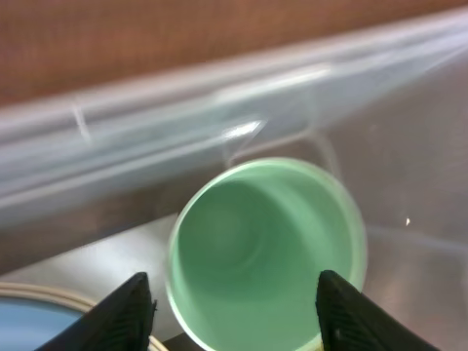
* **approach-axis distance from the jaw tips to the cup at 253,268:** 85mm
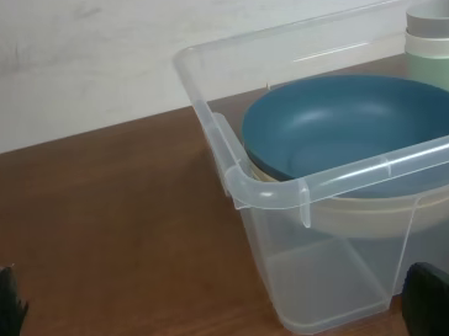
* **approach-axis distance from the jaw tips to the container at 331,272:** 107mm
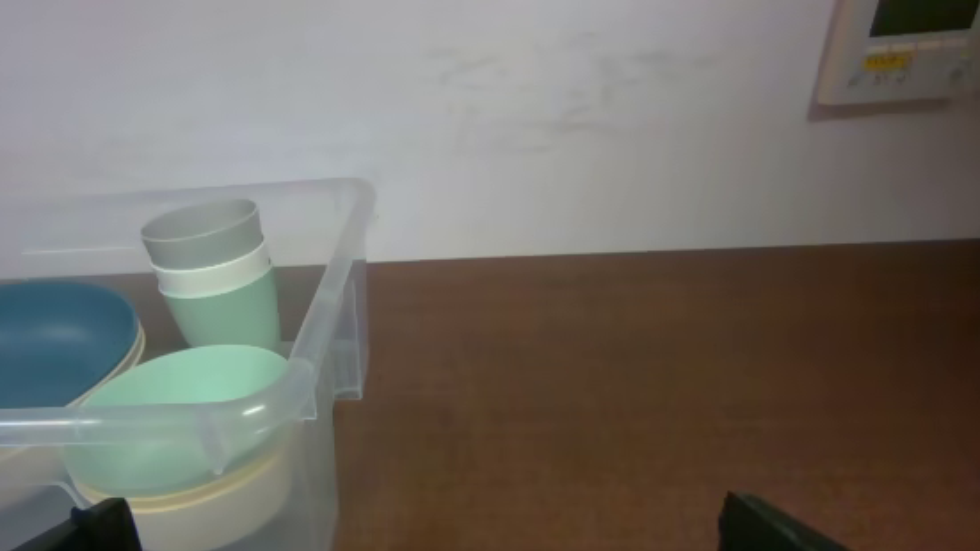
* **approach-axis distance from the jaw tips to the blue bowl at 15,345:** 306mm
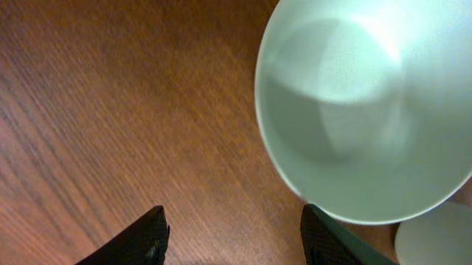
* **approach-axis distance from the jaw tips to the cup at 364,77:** 76mm
